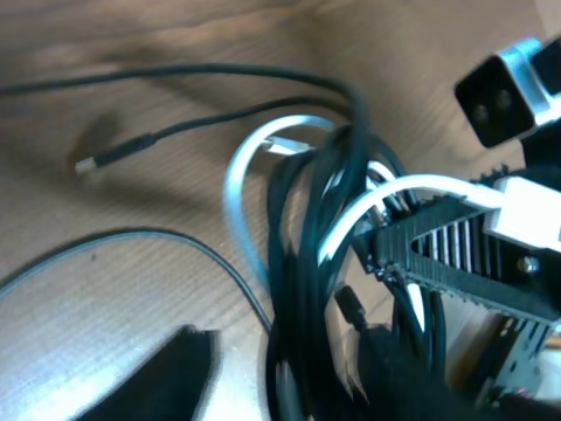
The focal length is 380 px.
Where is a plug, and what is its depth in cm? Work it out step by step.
Location: (539, 221)
Endpoints: (537, 248), (557, 190)
Apparent size = sqrt((557 - 537)^2 + (248 - 190)^2) = 61 px
Physical size: about 2.4 cm
Depth = focal length * physical size / apparent size = 380 * 2.4 / 61 = 15.0 cm
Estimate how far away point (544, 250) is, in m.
0.15
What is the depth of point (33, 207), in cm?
19.9
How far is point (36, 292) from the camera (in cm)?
19.6
